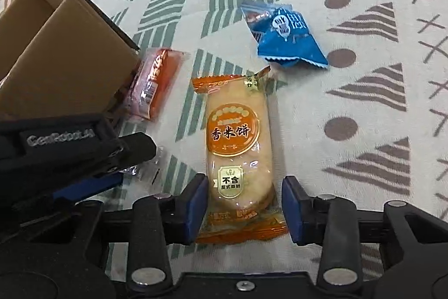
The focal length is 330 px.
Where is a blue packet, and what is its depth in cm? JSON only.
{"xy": [283, 37], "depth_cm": 18.1}
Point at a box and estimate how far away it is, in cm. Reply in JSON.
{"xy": [64, 58], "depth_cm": 18.3}
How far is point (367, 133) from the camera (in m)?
0.159
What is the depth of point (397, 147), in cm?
14.9
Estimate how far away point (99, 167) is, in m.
0.122
